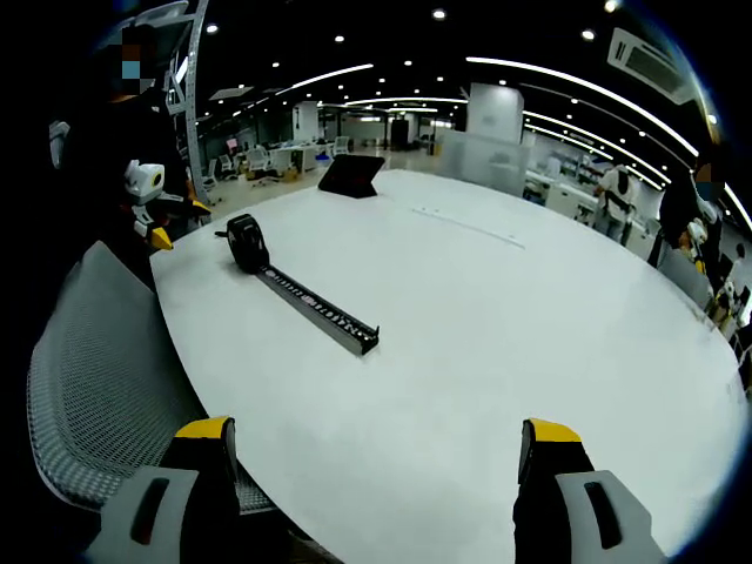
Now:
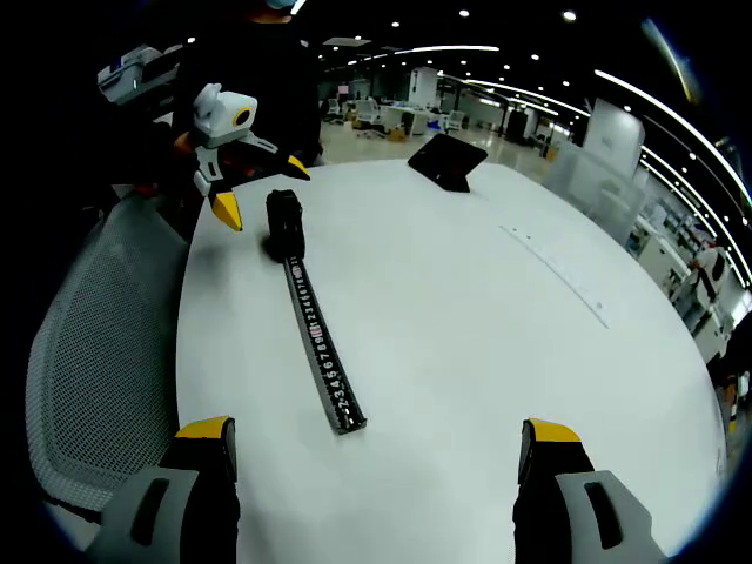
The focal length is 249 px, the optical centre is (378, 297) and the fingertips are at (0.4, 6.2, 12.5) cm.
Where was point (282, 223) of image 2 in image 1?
[250, 239]
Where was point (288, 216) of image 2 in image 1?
[251, 232]
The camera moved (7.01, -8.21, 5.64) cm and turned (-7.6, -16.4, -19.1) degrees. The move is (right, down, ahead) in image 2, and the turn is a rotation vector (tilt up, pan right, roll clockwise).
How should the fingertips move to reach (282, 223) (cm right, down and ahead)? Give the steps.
In image 1: (250, 239)
Lens distortion: too large to triangulate
Depth by eye: about 29.8 cm
Right of the camera: about -12.6 cm
Down from the camera: about -9.7 cm
From the fingertips = (right, down, depth) - fingertips = (-12.6, -9.7, 29.8) - (0.4, 6.2, 12.5) = (-13.0, -15.9, 17.3) cm
Between the fingers? no
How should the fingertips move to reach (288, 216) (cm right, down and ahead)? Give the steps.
In image 1: (251, 232)
Lens distortion: too large to triangulate
Depth by eye: about 29.7 cm
Right of the camera: about -11.8 cm
Down from the camera: about -10.6 cm
From the fingertips = (right, down, depth) - fingertips = (-11.8, -10.6, 29.7) - (0.4, 6.2, 12.5) = (-12.2, -16.8, 17.2) cm
Between the fingers? no
